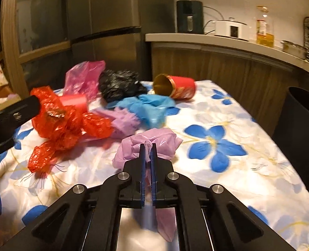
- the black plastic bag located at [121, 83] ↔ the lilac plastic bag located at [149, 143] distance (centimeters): 17.8
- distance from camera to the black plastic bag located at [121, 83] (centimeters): 27.1
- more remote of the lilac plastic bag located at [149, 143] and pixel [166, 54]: pixel [166, 54]
